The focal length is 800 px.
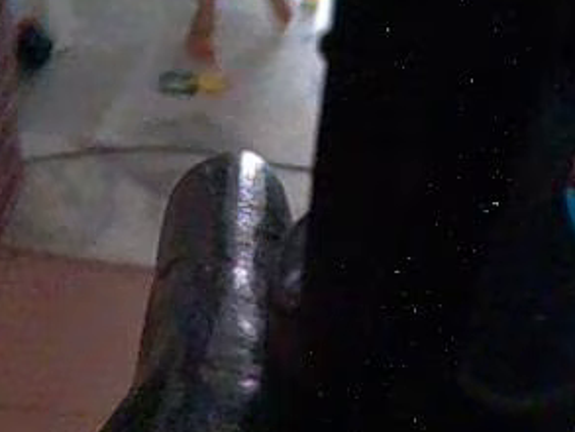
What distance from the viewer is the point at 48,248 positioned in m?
1.081

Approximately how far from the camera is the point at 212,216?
0.084 meters

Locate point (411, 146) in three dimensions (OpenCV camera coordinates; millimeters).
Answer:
(8, -5, 55)

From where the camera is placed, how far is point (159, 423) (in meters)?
0.061

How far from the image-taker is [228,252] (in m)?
0.077

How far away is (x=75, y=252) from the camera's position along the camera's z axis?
108.8 centimetres

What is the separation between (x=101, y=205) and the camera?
1165mm

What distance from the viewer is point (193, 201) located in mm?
93

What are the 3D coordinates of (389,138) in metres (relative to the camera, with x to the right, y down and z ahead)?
(0.007, -0.005, 0.055)

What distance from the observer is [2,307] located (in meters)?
0.992

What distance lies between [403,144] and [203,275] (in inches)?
1.12

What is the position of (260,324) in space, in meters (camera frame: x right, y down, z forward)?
(-0.002, 0.009, 0.069)

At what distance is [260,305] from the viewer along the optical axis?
7.1 centimetres
